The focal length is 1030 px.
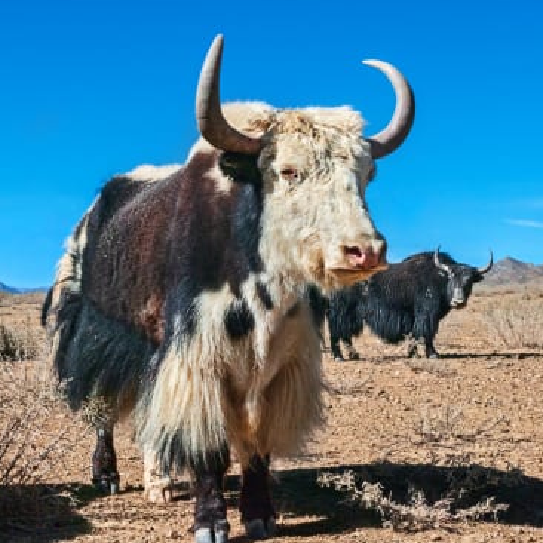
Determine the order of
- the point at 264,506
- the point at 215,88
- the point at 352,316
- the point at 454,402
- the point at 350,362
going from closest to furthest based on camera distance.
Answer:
1. the point at 215,88
2. the point at 264,506
3. the point at 454,402
4. the point at 350,362
5. the point at 352,316

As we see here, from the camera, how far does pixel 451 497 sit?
625 centimetres

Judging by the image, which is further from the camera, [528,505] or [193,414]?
[528,505]

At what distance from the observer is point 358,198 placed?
4.74m

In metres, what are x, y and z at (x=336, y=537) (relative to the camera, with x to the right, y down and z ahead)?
(0.34, 1.42, 5.51)

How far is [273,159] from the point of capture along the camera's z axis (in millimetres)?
4953

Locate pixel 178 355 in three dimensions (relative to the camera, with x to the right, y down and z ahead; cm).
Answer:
(-47, 42, 521)

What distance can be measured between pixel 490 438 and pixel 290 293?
3.63 meters

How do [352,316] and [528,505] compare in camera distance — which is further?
[352,316]

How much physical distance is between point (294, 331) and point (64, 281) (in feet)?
8.08

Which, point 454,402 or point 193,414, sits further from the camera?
point 454,402

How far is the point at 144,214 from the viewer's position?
605 centimetres

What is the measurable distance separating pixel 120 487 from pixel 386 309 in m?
10.4

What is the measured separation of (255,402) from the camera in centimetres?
540

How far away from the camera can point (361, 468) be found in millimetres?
6973

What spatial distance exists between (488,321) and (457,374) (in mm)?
10954

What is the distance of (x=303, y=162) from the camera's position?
4.85 m

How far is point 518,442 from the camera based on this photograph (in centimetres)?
795

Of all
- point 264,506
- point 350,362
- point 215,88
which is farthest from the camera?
point 350,362

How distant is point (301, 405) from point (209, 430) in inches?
23.8

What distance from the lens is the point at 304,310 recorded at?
537 cm

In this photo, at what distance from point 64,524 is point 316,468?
2.07m

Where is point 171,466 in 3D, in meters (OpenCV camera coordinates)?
(-0.53, 1.03, 5.41)
